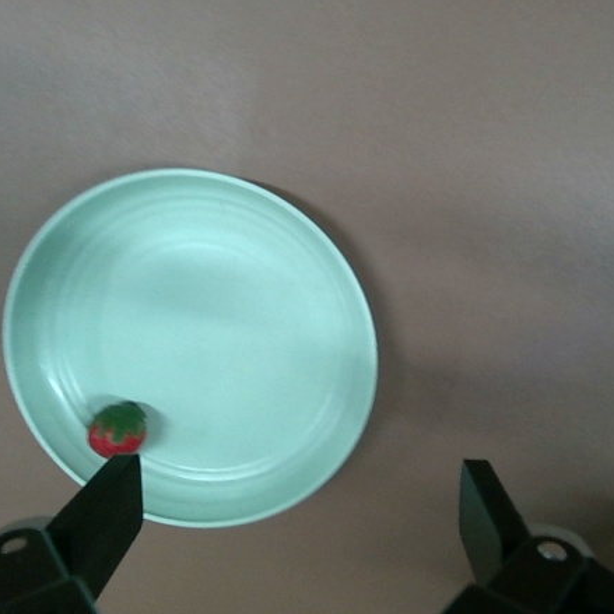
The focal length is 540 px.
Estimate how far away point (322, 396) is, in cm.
30.4
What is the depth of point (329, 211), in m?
0.293
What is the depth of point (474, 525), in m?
0.134
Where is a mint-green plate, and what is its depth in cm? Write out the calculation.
Position in the image: (302, 293)
Edges: (19, 260), (362, 431)
Size in pixels = sqrt((362 - 19)**2 + (431 - 260)**2) = 383 px
Real size ~ 19.9 cm
Depth = focal length * real size / size in pixels = 540 * 19.9 / 383 = 28.1 cm
